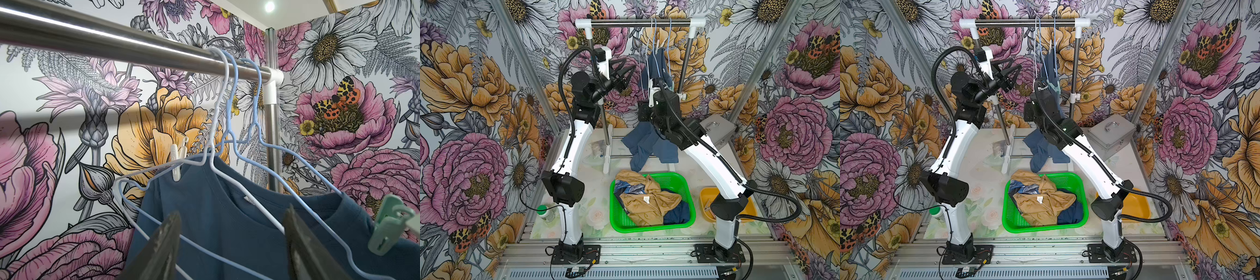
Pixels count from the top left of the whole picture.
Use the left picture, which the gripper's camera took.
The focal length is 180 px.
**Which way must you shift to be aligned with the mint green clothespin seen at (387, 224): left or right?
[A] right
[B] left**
A

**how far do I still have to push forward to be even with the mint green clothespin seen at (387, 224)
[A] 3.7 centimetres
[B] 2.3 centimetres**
A

